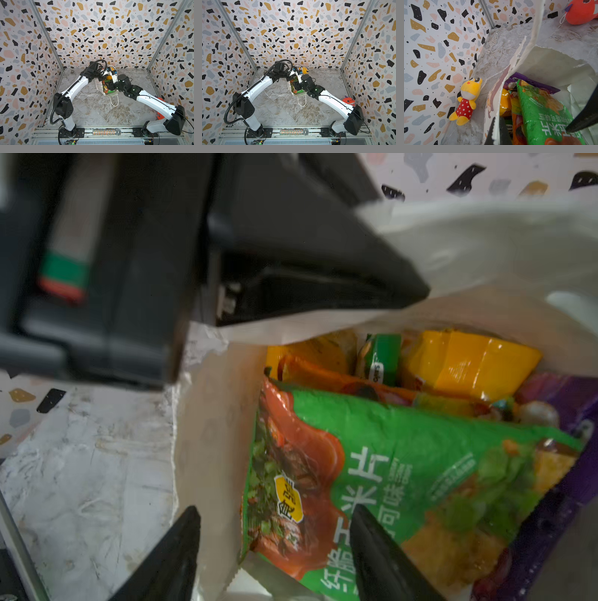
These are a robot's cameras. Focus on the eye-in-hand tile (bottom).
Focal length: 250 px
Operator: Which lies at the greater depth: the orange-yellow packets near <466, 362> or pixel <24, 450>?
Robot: pixel <24, 450>
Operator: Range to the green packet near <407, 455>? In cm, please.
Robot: 11.4 cm
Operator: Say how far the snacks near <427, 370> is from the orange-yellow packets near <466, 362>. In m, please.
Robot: 0.021 m
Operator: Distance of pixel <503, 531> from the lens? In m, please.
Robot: 0.132 m
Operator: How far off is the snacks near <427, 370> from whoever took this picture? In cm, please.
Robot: 17.3 cm
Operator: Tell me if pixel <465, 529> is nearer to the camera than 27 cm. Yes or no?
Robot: yes
